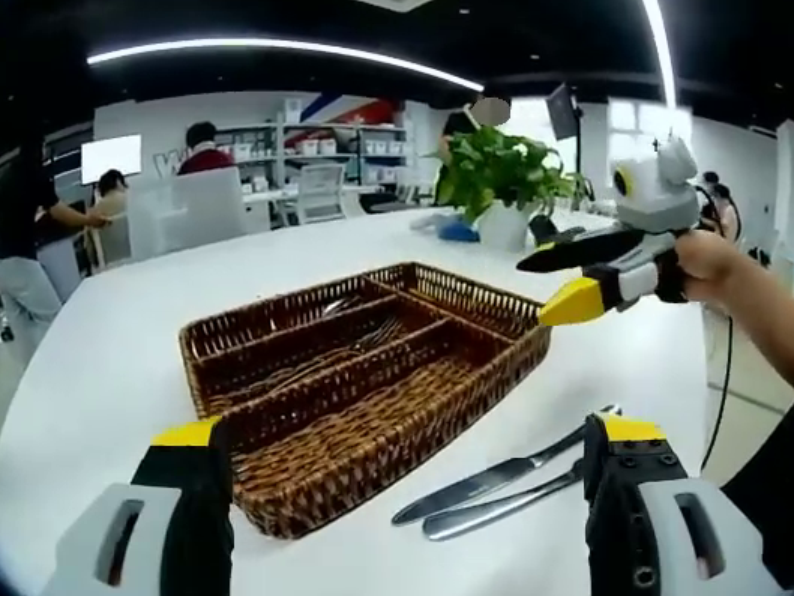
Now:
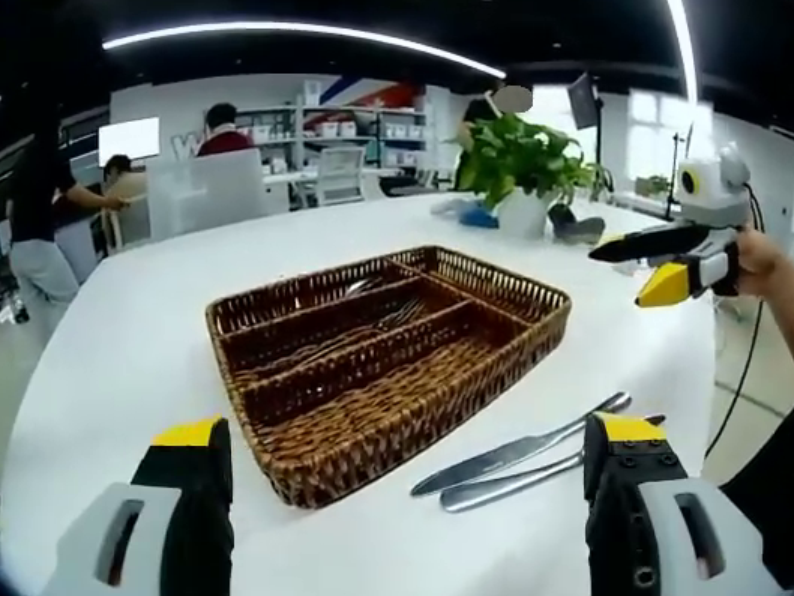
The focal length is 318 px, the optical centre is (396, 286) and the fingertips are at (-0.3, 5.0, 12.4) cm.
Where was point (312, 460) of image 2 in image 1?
[284, 491]
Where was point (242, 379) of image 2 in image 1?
[216, 404]
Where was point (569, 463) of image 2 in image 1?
[559, 483]
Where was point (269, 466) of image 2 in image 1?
[240, 497]
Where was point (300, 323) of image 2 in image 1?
[275, 346]
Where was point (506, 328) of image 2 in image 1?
[487, 345]
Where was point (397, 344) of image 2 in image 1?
[373, 366]
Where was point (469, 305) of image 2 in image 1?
[447, 323]
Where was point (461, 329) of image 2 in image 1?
[441, 348]
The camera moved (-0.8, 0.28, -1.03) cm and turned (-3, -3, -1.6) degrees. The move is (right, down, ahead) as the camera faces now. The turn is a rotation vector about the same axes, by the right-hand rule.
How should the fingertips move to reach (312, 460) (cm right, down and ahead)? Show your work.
Match in image 1: (284, 491)
Lens distortion: too large to triangulate
Depth by eye ≈ 14.9 cm
Right of the camera ≈ -4.5 cm
Down from the camera ≈ 9.4 cm
Offset = (right, down, depth) - fingertips = (-4.5, 9.4, 14.9) - (-0.3, 5.0, 12.4) = (-4.2, 4.4, 2.5) cm
If I closed now, would that point be between the fingertips? no
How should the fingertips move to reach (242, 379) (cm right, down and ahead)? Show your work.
Match in image 1: (216, 404)
Lens distortion: too large to triangulate
Depth by eye ≈ 27.0 cm
Right of the camera ≈ -14.8 cm
Down from the camera ≈ 8.8 cm
Offset = (right, down, depth) - fingertips = (-14.8, 8.8, 27.0) - (-0.3, 5.0, 12.4) = (-14.5, 3.8, 14.6) cm
If I closed now, would that point be between the fingertips? no
